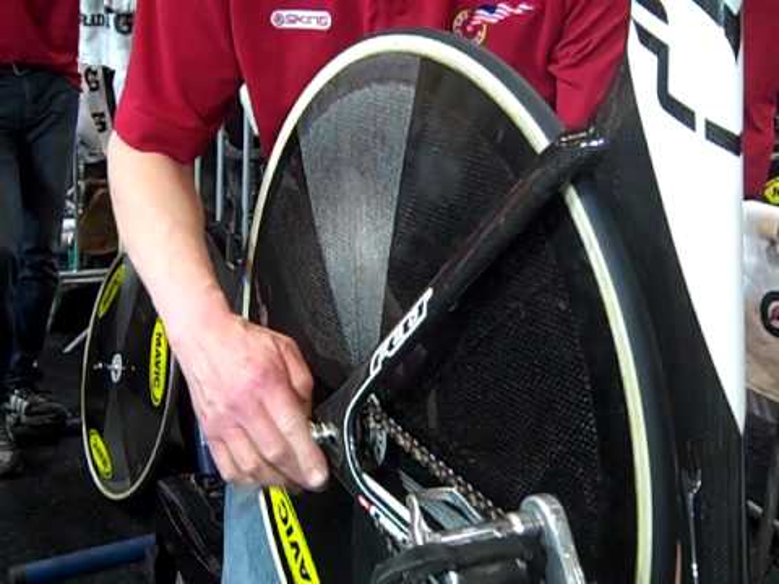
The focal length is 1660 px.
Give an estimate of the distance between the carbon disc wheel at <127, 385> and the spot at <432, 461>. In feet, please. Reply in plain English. Looks like 9.3 feet.
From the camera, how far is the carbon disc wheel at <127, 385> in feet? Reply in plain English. Depth: 14.7 feet.
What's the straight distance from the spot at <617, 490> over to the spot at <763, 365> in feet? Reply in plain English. About 3.7 feet apart.
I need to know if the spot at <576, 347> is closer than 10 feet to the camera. Yes
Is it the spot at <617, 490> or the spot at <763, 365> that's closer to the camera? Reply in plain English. I'd say the spot at <617, 490>.
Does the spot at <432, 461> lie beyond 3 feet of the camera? Yes
